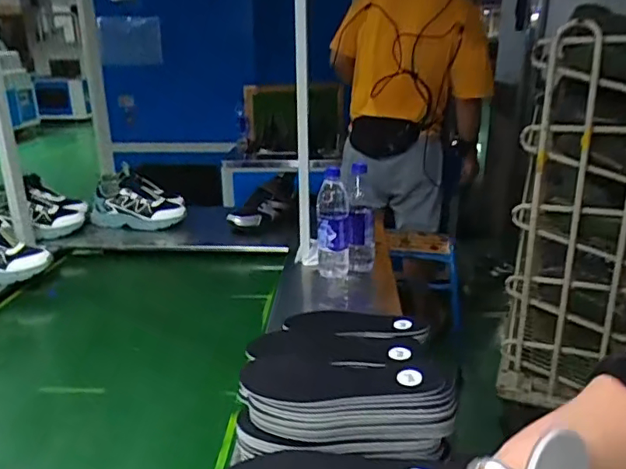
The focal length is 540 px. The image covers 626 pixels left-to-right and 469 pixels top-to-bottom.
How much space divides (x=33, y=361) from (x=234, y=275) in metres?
0.460

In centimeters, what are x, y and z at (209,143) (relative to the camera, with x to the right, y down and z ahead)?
(-46.2, -40.8, 242.0)

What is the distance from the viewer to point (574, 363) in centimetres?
152.4

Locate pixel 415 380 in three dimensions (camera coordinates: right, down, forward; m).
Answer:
(0.115, 0.164, 0.605)

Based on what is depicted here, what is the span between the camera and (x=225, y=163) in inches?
82.99

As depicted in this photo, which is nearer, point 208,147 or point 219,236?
point 219,236

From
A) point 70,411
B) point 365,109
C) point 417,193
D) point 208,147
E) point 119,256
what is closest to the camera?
point 70,411

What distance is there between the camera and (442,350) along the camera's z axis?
6.752 ft

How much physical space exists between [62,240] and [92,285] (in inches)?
7.36

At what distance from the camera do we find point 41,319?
1059 mm

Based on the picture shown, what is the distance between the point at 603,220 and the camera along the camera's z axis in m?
1.380

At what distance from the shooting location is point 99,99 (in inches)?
94.15

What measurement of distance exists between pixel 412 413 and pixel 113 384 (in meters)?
0.459

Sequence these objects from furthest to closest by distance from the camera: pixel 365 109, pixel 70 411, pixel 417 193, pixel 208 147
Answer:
pixel 208 147 → pixel 417 193 → pixel 365 109 → pixel 70 411

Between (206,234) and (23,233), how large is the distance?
1.300 ft

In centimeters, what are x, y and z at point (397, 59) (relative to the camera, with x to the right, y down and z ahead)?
(25.3, -52.5, 162.0)

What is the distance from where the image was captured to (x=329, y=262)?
1.074 metres

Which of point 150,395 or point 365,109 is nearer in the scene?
point 150,395

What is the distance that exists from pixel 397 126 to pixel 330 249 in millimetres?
989

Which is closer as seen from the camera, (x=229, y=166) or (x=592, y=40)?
(x=592, y=40)

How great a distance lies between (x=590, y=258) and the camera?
1.421m

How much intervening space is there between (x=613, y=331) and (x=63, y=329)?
1.365 metres

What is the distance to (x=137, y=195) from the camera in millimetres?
1307
